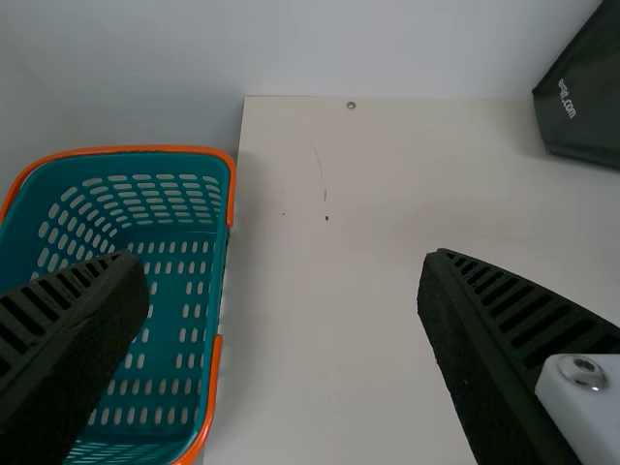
Operator: What's the 3D distance the point at <203, 431> to the point at <602, 116>?
Robot: 22.8 in.
Operator: Work out how far the point at <602, 116> is from the camera's viewpoint.
Robot: 18.7 in.
Operator: Looking at this photo, would you say the point at <181, 303> is nearer to the camera than the point at <203, 431>? Reply YES or NO.
Robot: NO.
Operator: Tell me which of the point at <333, 401> and the point at <322, 210> sits nearer to the lens.
Robot: The point at <333, 401>.
